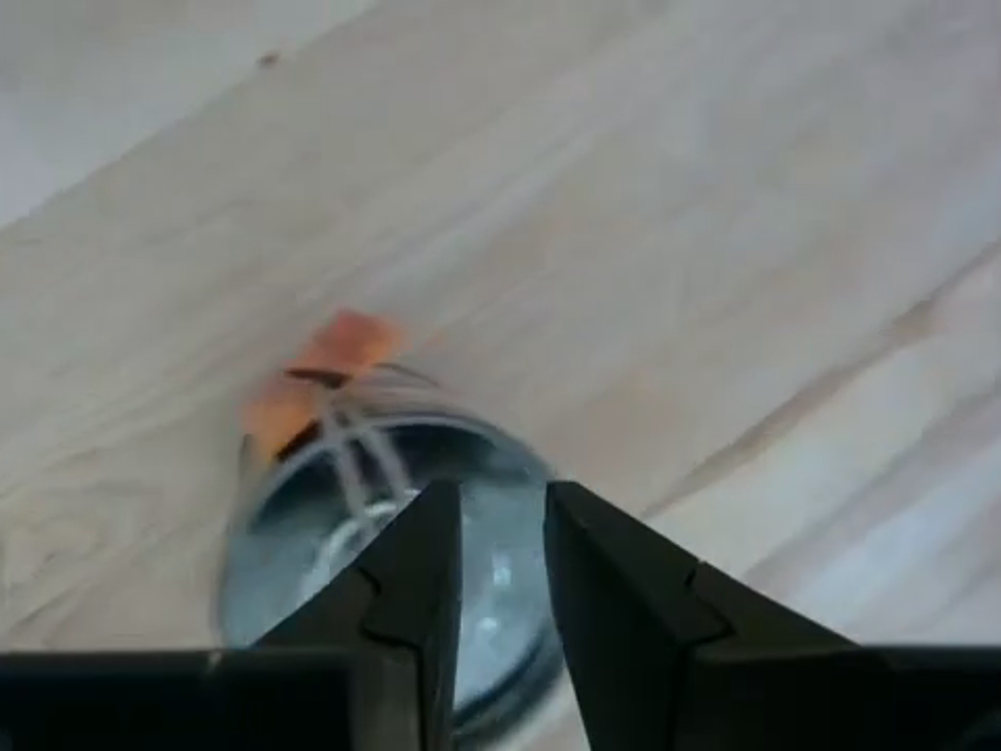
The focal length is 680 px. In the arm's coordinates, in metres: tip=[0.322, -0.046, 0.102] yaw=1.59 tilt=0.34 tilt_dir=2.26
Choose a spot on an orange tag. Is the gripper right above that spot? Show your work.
Orange tag: at (357, 343)
Where the gripper would land: (376, 398)
Offset right in the image ≈ -0.006 m
Offset up in the image ≈ 0.017 m
Image right, in the arm's axes = (cos(yaw), sin(yaw)) = (cos(1.59), sin(1.59)) = (-0.019, 1.000)
Image up, in the arm's axes = (-sin(yaw), cos(yaw)) = (-1.000, -0.019)
Move = offset right · image right + offset up · image up = -0.006 · (-0.019, 1.000) + 0.017 · (-1.000, -0.019) = (-0.017, -0.006) m
Goal = tip + move = (0.322, -0.046) + (-0.017, -0.006) = (0.305, -0.052) m
Length of the move = √((-0.017)² + (-0.006)²) = 0.018 m
Lined up (within 0.02 m)? 0.018 < 0.02, so yes
